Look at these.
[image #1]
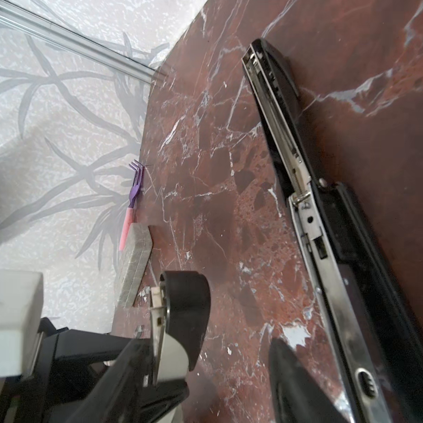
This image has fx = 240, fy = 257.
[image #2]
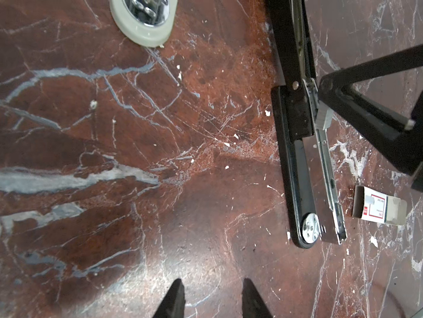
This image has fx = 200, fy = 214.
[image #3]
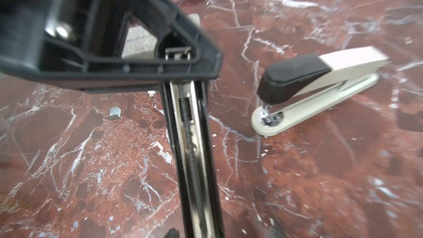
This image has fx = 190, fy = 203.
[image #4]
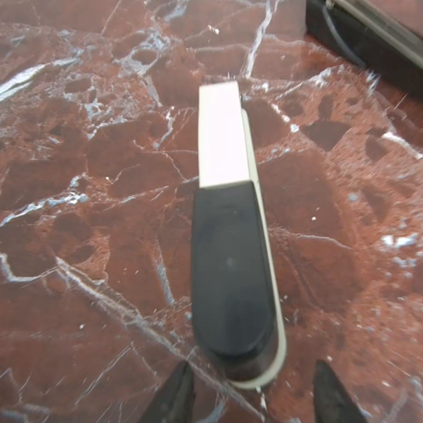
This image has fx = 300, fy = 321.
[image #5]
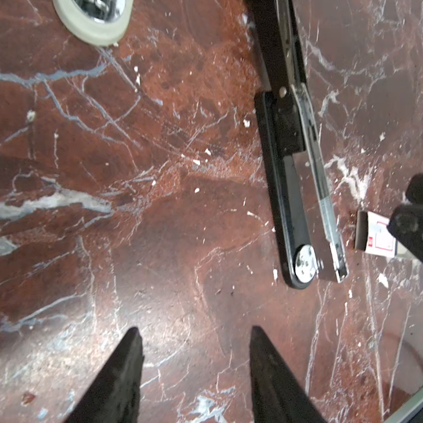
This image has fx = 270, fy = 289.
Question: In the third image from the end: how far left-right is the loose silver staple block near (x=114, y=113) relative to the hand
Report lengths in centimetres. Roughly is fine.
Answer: left 14

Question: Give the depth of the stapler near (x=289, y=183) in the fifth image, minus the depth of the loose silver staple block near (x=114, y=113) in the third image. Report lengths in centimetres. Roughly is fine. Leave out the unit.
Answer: -5

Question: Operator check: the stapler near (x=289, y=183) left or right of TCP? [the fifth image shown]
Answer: right

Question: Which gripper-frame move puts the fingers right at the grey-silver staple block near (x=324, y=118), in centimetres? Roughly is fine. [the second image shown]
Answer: right 10 / up 5 / forward 11

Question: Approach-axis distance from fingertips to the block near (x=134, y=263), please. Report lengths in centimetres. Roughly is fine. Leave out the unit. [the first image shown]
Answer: 29

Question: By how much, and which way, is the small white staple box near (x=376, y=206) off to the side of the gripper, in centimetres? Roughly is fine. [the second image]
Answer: right 23

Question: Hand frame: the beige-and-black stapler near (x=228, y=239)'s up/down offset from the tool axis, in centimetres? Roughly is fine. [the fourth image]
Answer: up 3

